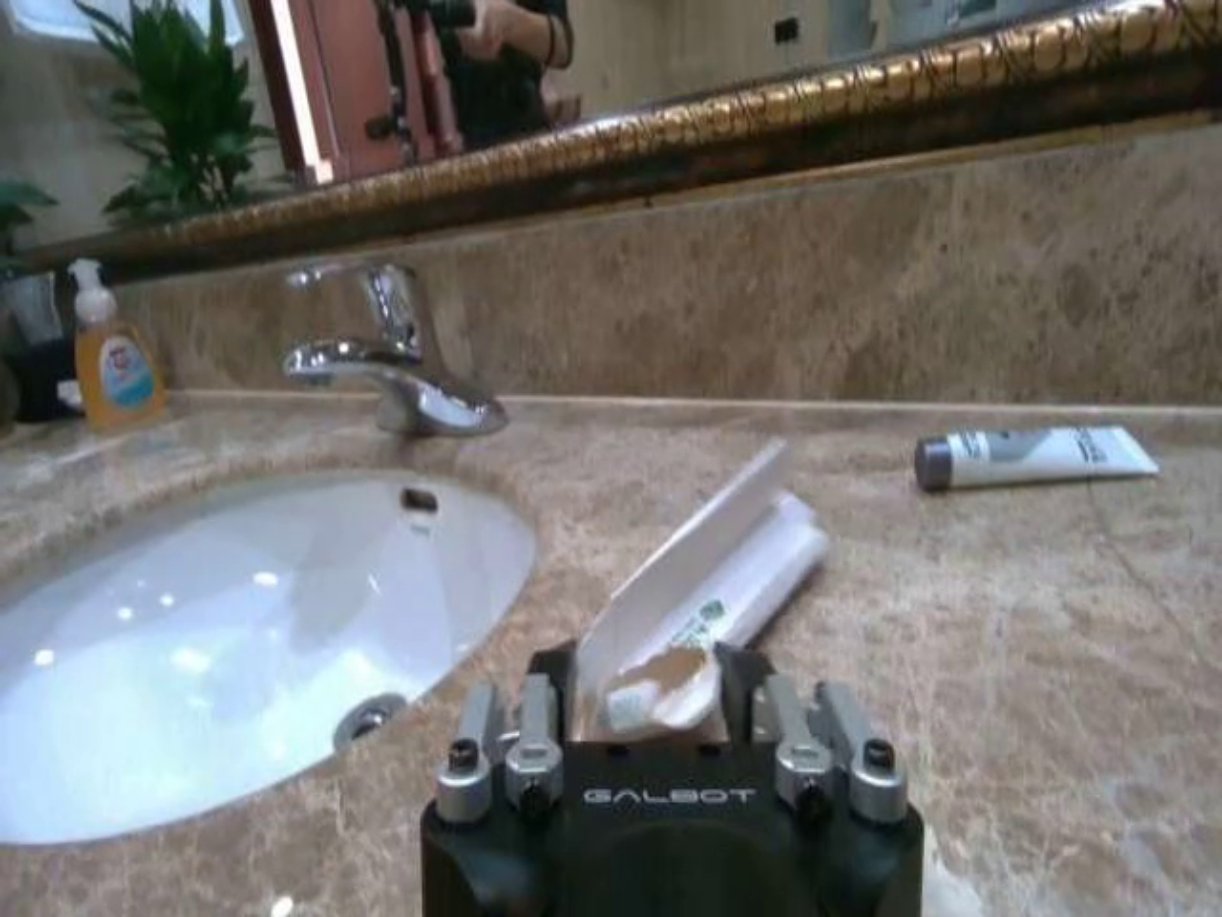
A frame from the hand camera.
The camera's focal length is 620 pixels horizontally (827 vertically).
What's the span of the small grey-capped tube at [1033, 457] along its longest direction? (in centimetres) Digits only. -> 11.7
